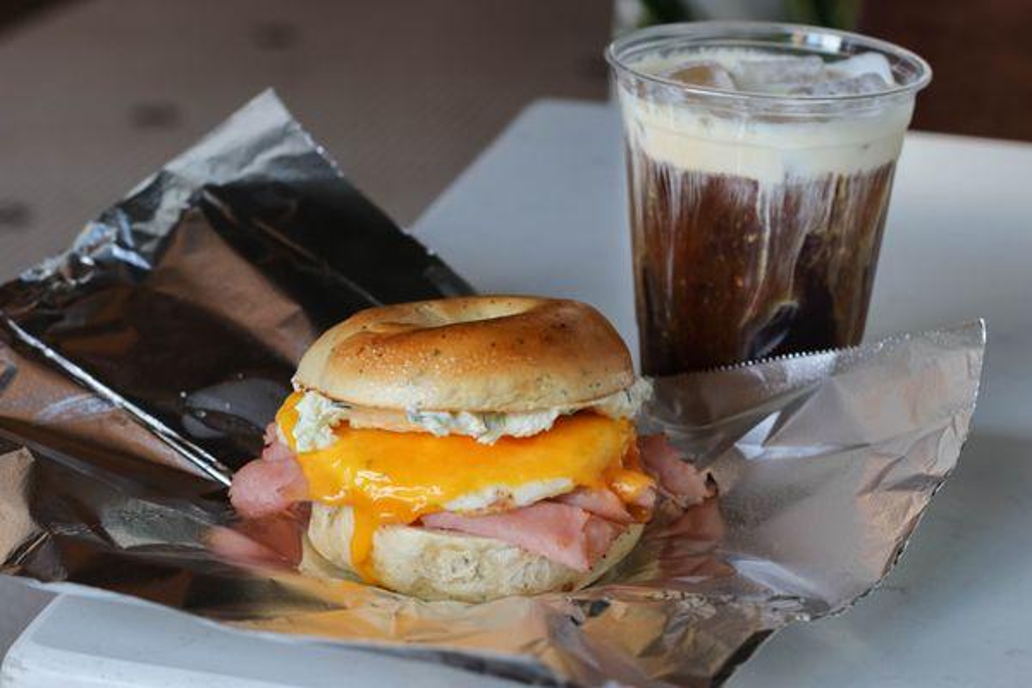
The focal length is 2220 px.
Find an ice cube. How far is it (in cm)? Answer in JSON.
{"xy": [776, 73], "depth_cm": 75.5}
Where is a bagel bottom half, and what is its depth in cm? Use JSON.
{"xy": [453, 561], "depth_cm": 63.8}
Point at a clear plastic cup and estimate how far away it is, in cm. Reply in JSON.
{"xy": [755, 184], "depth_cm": 73.3}
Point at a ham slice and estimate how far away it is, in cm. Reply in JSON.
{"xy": [540, 532], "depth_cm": 63.6}
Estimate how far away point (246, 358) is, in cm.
78.8
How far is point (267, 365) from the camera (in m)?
0.786
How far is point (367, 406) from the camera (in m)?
0.648
